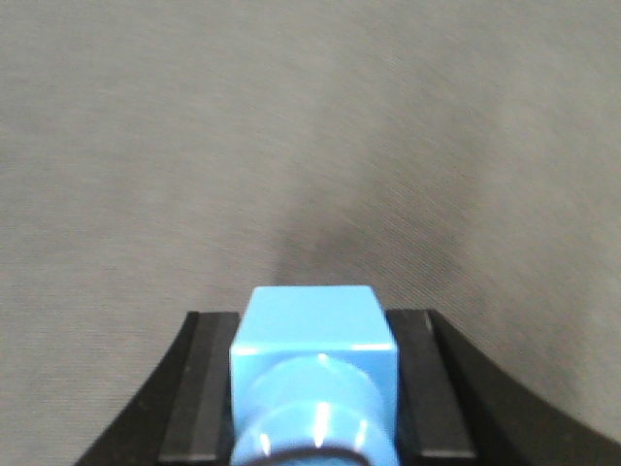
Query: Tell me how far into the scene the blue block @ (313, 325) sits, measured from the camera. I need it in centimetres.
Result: I'd estimate 9.5cm.
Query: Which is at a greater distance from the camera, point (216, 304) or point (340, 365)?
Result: That's point (216, 304).
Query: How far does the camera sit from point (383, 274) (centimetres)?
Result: I'd say 23.1cm.
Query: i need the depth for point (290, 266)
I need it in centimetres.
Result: The camera is 23.4cm from point (290, 266).
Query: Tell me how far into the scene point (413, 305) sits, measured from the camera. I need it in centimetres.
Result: 22.7cm, roughly.
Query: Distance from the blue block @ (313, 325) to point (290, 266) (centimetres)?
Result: Around 14.0cm.
